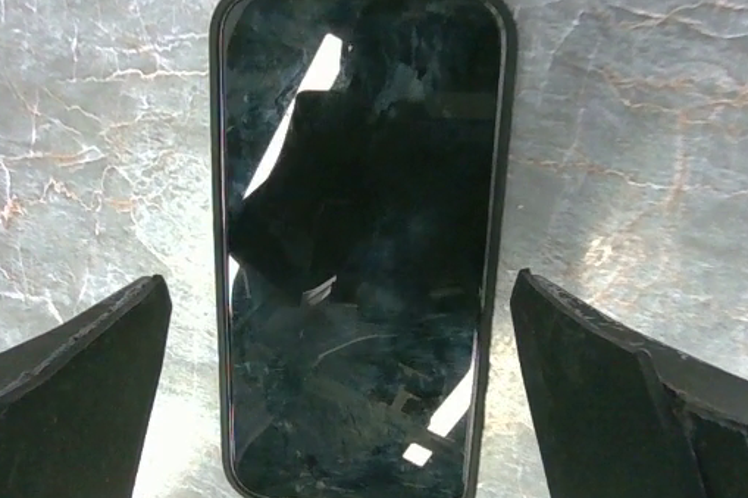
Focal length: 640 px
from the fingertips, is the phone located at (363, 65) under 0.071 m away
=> Yes.
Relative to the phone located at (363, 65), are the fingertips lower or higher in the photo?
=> Lower.
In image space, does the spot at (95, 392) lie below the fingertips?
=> Yes.
